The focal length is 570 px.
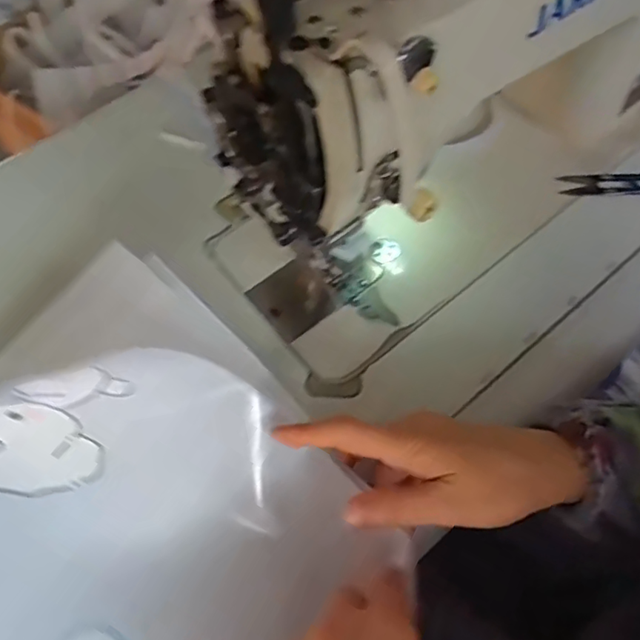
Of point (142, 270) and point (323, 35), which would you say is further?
point (142, 270)

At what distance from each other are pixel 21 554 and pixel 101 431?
9.0 centimetres

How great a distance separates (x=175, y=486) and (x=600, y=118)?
0.487 m

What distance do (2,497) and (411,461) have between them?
0.269 metres

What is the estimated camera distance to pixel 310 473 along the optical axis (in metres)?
0.375

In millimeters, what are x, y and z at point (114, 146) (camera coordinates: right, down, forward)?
(-203, -173, 567)

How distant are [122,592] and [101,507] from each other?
0.176ft

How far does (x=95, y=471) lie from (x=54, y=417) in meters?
0.044

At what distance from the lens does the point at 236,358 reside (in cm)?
40.5

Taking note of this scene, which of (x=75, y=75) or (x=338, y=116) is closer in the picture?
(x=338, y=116)

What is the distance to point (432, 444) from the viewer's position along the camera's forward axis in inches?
12.90

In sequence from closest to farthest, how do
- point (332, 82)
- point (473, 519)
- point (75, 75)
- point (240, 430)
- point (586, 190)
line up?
point (332, 82) < point (473, 519) < point (240, 430) < point (586, 190) < point (75, 75)

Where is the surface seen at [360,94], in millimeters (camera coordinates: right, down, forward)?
(21, -115, 286)

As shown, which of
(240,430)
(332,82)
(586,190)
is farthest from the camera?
(586,190)

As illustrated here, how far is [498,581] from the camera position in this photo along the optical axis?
0.577 m

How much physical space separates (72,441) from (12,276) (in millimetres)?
288

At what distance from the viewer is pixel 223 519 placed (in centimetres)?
37.4

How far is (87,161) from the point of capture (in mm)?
576

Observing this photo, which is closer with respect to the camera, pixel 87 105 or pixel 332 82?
pixel 332 82

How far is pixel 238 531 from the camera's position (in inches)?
14.71

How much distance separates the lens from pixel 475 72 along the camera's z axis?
0.371 m

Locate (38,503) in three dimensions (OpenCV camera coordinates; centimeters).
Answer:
(-18.3, 11.9, 38.3)

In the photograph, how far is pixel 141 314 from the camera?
1.318 ft
